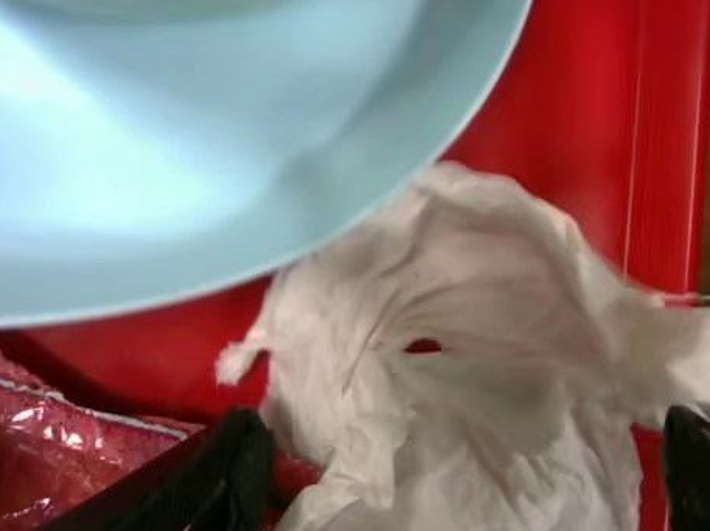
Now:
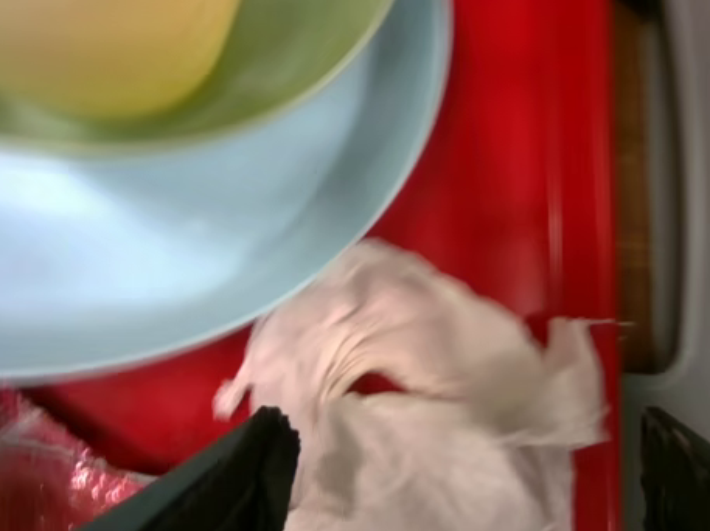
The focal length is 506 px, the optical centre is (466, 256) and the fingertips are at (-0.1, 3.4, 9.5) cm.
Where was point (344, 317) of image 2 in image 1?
[395, 269]
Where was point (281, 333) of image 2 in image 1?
[312, 284]
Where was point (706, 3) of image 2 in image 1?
out of view
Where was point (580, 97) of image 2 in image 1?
[680, 24]
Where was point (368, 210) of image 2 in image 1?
[439, 129]
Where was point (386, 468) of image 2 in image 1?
[430, 448]
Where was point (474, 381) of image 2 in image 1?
[561, 349]
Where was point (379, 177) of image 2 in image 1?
[455, 83]
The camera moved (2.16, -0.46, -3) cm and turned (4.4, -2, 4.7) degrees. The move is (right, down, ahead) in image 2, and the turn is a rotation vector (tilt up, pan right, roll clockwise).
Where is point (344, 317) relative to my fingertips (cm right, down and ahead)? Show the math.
Same point in image 1: (395, 269)
Lens distortion: small
Without the rotation = (395, 269) rotated by (-4.4, 2, -4.7) degrees = (415, 313)
Parallax in x = 415 - 344 = 71 px
Pixels from centre = 415 - 466 = -51 px
Depth = (focal length · move right - pixels from centre · move ahead) / parallax = (506 · 2.16 - (-51) · (-3)) / 71 = (1092.96 - 153) / 71 = 939.96 / 71 = 13.2 cm
Right of the camera = (x - centre x) · depth / focal length = (344 - 466) · 13.2 / 506 = -3.2 cm
Down from the camera = (y - centre y) · depth / focal length = (317 - 256) · 13.2 / 506 = 1.6 cm
Offset = (right, down, depth) - fingertips = (-3.2, 1.6, 13.2) - (-0.1, 3.4, 9.5) = (-3.1, -1.8, 3.7) cm
Between the fingers? no
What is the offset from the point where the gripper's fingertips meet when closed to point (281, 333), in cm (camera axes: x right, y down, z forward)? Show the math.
Same point in image 1: (312, 284)
Lens distortion: small
Without the rotation = (312, 284) rotated by (-4.4, 2, -4.7) degrees = (334, 335)
Parallax in x = 334 - 281 = 53 px
Pixels from centre = 334 - 466 = -132 px
Depth = (focal length · move right - pixels from centre · move ahead) / parallax = (506 · 2.16 - (-132) · (-3)) / 53 = (1092.96 - 396) / 53 = 696.96 / 53 = 13.2 cm
Right of the camera = (x - centre x) · depth / focal length = (281 - 466) · 13.2 / 506 = -4.8 cm
Down from the camera = (y - centre y) · depth / focal length = (333 - 256) · 13.2 / 506 = 2.0 cm
Offset = (right, down, depth) - fingertips = (-4.8, 2.0, 13.2) - (-0.1, 3.4, 9.5) = (-4.7, -1.4, 3.7) cm
Between the fingers? no
